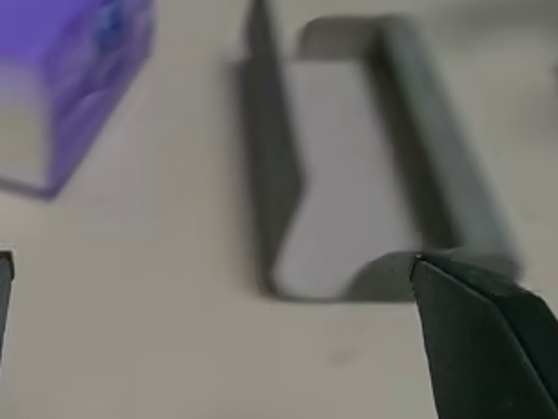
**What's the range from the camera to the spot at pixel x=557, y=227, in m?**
I'd say 0.299 meters.

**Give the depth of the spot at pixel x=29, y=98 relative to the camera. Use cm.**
Maybe 25.2 centimeters.

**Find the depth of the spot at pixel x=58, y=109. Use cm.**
Close to 26.4 centimeters.

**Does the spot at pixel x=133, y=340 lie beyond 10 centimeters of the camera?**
Yes.

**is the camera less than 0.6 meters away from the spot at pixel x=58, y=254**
Yes.

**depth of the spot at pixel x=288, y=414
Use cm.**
Approximately 22.6 centimeters.

